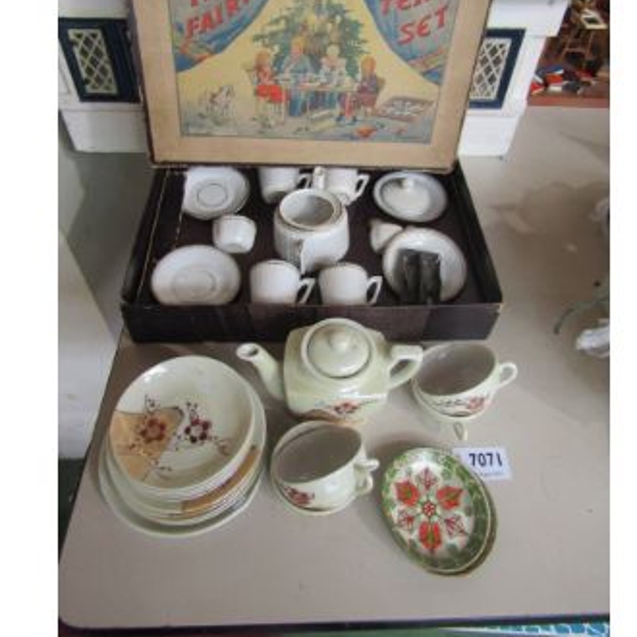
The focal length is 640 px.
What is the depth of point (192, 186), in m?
0.67
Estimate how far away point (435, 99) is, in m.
0.61
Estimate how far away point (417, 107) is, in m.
0.61
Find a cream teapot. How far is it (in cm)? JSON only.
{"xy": [334, 371], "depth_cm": 46.8}
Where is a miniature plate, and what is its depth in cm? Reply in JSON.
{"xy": [199, 500], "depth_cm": 44.8}
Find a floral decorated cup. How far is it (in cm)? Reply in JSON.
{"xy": [321, 468], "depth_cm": 48.9}
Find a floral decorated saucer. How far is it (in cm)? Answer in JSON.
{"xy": [439, 510], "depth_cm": 48.6}
